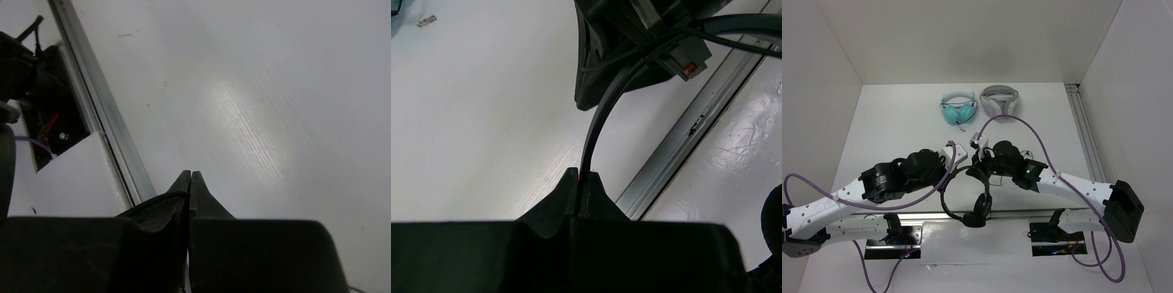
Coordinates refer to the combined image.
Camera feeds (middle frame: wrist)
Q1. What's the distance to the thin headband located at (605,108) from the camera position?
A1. around 11.6 cm

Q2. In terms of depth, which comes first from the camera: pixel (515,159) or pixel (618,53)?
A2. pixel (618,53)

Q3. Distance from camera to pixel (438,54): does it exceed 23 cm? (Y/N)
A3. Y

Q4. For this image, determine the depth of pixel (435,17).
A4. around 41.3 cm

